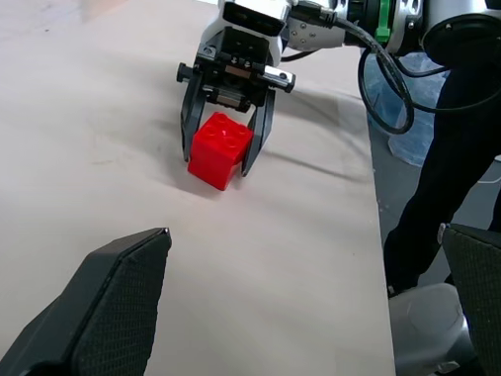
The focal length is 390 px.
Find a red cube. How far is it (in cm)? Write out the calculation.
Position in the image: (222, 141)
Edge pixels: (201, 178), (233, 121)
Size in the image = sqrt((233 - 201)**2 + (178 - 121)**2) = 65 px
Real size ~ 4.8 cm
Distance = focal length * real size / size in the image = 390 * 4.8 / 65 = 28.8 cm
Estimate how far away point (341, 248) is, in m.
0.266
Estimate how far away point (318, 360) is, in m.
0.201
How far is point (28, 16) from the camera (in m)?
0.441
